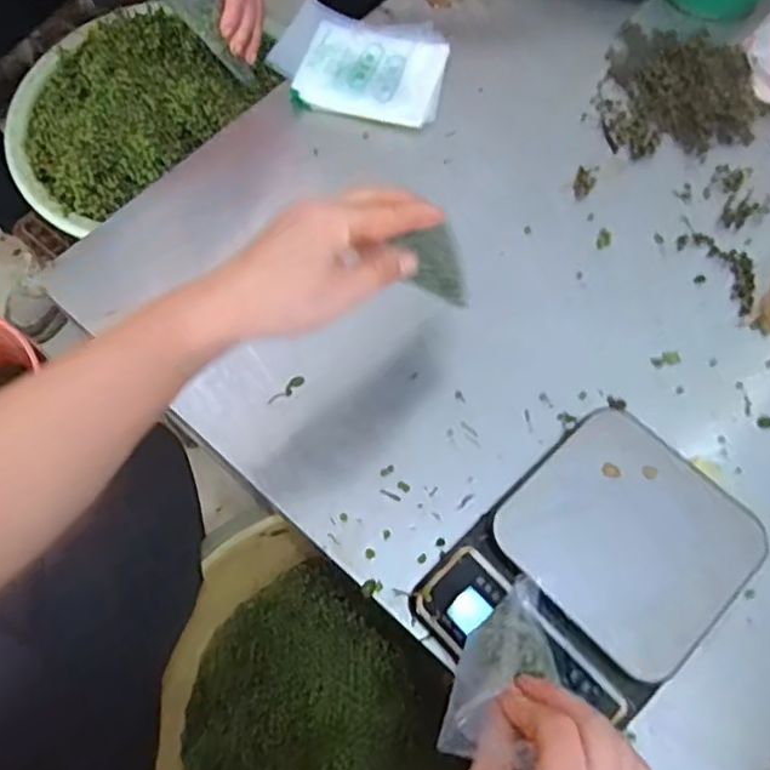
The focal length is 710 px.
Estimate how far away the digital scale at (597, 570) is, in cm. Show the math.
Opposite edges: (660, 438), (455, 663)
Actual size ≈ 21.6 cm
Size in the image = √((660 − 455)² + (663 − 438)²) = 304 px
Distance = focal length × actual size ÷ size in the image = 710 × 21.6 ÷ 304 = 50.4 cm
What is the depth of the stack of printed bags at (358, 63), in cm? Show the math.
Opposite edges: (273, 46), (441, 88)
Actual size ≈ 18.4 cm
Size in the image = √((441 − 273)² + (88 − 46)²) = 173 px
Distance = focal length × actual size ÷ size in the image = 710 × 18.4 ÷ 173 = 75.5 cm
